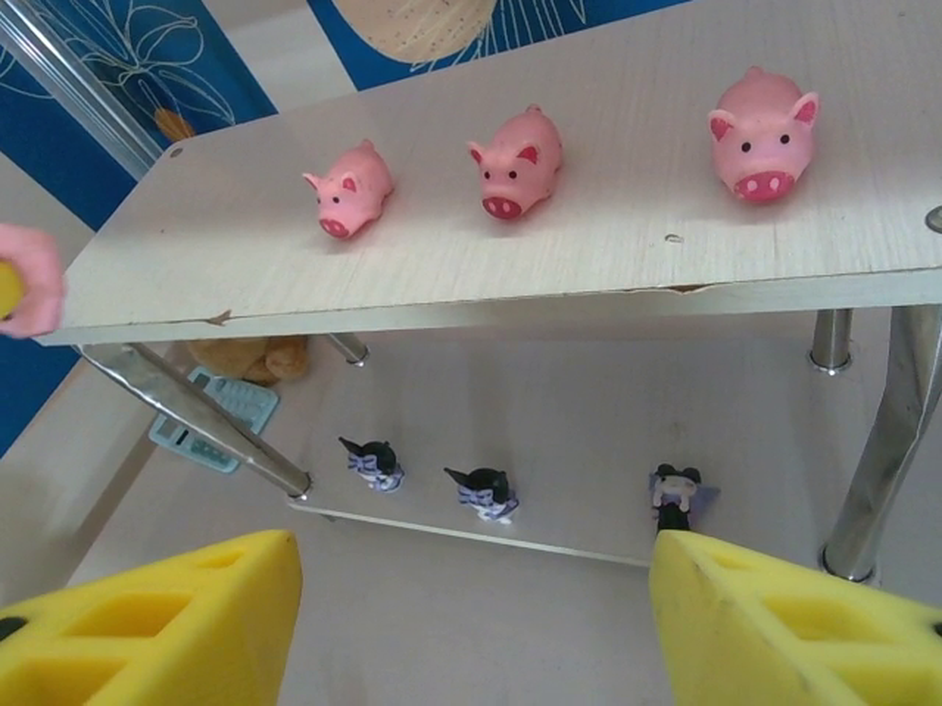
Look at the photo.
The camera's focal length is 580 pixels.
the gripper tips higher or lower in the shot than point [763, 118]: lower
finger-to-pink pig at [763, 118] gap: 17 cm
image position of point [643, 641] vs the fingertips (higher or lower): lower
